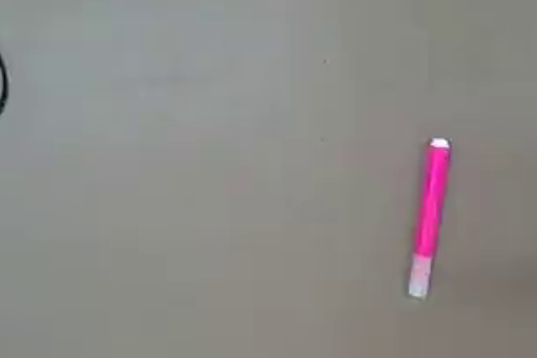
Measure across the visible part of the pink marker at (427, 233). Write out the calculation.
Physical size ≈ 13.2 cm
Opposite edges: (419, 298), (441, 138)
Size in pixels = √((441 − 419)² + (298 − 138)²) = 162 px
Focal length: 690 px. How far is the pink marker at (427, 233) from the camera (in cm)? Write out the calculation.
Distance = focal length × physical size ÷ size in pixels = 690 × 13.2 ÷ 162 = 56.2 cm
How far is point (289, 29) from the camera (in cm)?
54.4
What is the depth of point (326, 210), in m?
0.575
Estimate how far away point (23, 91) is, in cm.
56.2
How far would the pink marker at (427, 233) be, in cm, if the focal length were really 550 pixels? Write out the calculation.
Distance = focal length × physical size ÷ size in pixels = 550 × 13.2 ÷ 162 = 44.8 cm
